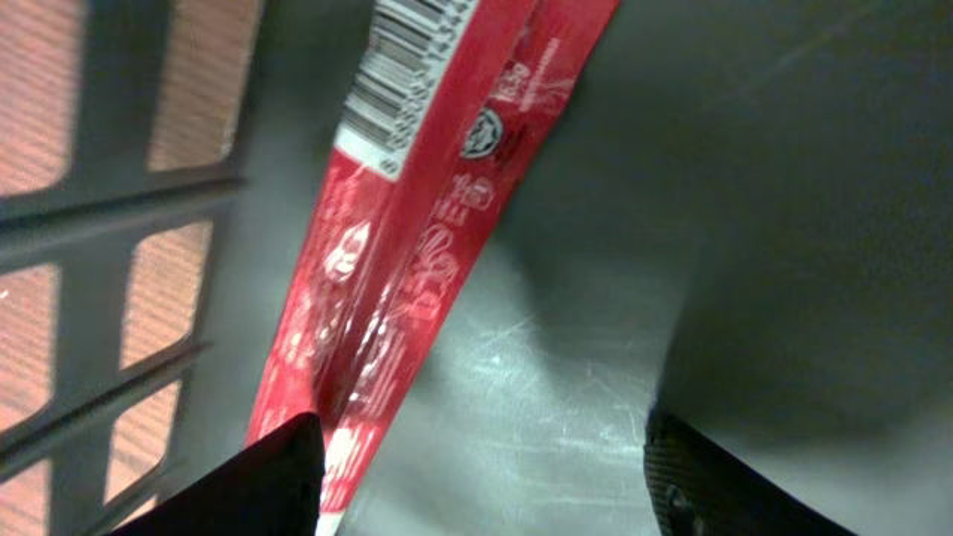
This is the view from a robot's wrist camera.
Question: Gripper-to-package alignment offset, please. I need it in mm. Number only. Count right and down as positive.
Answer: +0, -67

Question: Approach-axis distance from fingertips to the package, please. I need it in mm. Number only.
Answer: 11

